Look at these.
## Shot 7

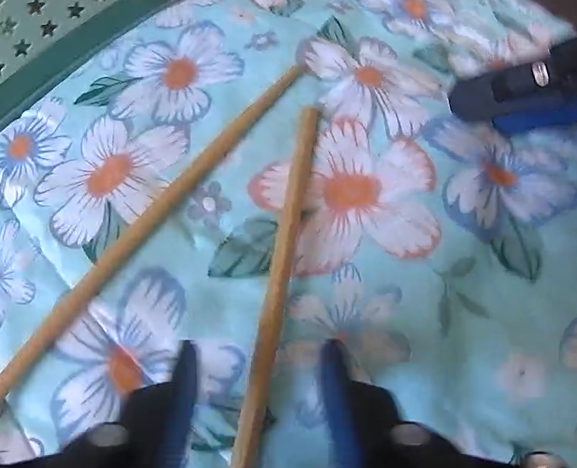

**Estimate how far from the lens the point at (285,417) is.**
5.0 inches

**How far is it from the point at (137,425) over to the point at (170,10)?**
8.9 inches

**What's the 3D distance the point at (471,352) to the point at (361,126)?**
4.0 inches

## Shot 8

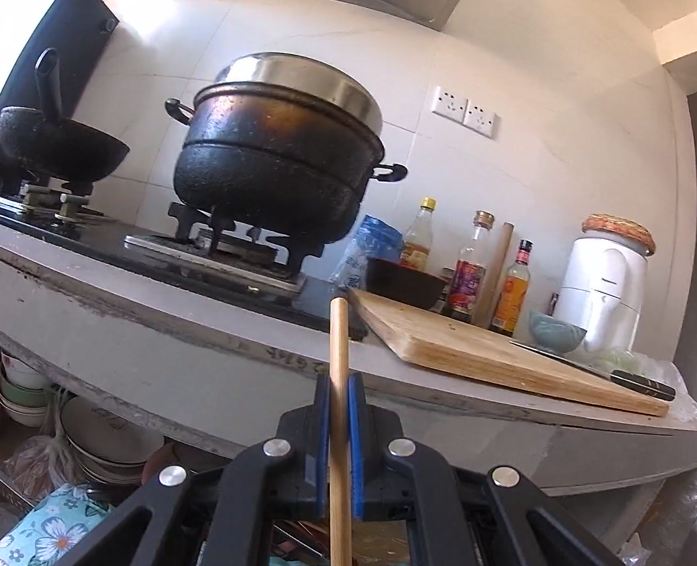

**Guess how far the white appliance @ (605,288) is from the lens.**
21.3 inches

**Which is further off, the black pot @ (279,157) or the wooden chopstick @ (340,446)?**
the black pot

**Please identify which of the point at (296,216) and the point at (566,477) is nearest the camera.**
the point at (566,477)

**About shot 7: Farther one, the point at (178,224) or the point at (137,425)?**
the point at (178,224)

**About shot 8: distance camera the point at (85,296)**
6.2 inches

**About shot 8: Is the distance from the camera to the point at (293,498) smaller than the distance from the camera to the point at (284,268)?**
yes

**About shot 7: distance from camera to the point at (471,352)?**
5.2 inches

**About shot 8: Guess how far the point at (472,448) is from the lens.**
7.4 inches

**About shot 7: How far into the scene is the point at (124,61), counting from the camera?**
8.3 inches

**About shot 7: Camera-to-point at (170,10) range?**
9.0 inches

